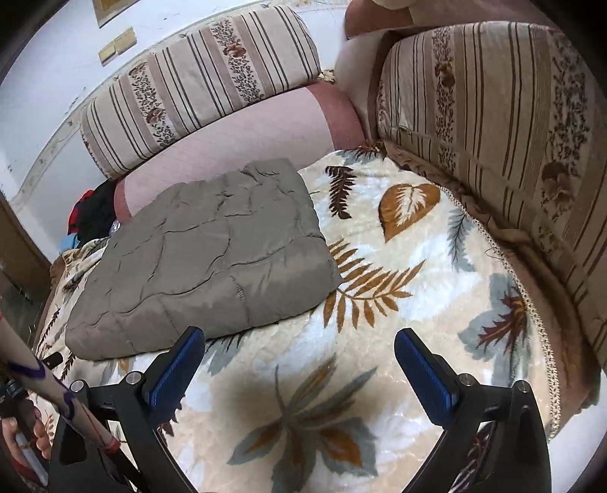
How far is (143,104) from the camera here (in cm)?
44.1

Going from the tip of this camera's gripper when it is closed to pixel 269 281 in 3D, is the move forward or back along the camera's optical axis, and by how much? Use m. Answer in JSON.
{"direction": "forward", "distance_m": 0.099}

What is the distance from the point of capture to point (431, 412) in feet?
0.21

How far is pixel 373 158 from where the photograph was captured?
0.53 m

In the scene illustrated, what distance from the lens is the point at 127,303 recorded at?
23.5 cm

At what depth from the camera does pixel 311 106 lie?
52.8cm

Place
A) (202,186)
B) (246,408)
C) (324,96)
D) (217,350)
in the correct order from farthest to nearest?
(324,96), (202,186), (217,350), (246,408)

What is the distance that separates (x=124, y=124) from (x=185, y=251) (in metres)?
0.58

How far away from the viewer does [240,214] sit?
0.30 meters

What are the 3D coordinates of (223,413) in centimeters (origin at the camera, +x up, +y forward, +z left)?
(-17.7, 22.0, 8.9)

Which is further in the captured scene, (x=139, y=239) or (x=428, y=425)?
(x=139, y=239)

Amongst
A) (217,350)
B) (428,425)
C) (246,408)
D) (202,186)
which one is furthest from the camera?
(202,186)

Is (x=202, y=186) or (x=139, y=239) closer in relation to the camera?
(x=139, y=239)

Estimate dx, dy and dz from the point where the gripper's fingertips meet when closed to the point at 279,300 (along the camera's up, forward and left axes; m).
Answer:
(-0.005, 0.118, 0.023)

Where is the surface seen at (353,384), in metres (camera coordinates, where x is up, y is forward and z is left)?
(-0.123, 0.208, -0.054)

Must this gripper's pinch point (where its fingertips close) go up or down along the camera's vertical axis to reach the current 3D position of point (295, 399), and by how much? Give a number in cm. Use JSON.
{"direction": "down", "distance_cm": 10.9}

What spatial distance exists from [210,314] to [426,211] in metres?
0.36

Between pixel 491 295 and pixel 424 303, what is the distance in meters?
0.09

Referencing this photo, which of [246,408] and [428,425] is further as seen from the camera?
[246,408]

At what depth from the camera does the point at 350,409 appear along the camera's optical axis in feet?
0.62

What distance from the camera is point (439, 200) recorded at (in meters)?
0.35

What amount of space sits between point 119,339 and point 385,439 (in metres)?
0.34

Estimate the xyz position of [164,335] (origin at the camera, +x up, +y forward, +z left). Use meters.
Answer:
(-0.090, 0.240, 0.165)

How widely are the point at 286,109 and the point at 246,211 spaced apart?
1.355 ft

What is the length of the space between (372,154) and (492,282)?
17.34 inches

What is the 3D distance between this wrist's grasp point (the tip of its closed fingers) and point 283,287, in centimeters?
10.7

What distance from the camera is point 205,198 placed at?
0.35 meters
